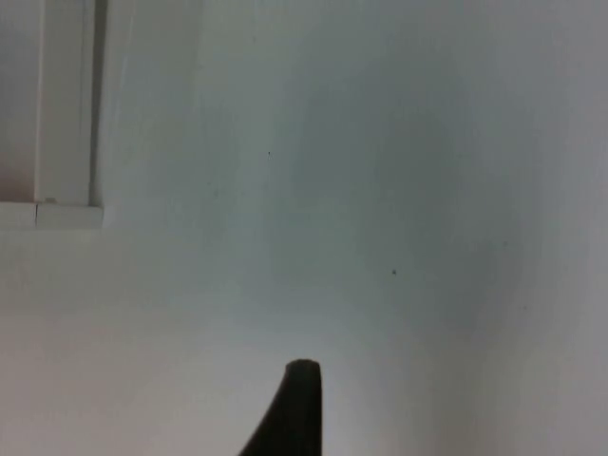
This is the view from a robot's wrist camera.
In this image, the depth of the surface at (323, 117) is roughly 13 inches.
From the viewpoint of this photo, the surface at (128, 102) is 14 inches away.
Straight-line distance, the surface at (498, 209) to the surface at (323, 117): 4 inches.
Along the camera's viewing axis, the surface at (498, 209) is 13 inches out.
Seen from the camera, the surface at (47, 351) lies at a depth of 13 inches.
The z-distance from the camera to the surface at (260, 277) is 13 inches.
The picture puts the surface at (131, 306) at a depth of 13 inches.
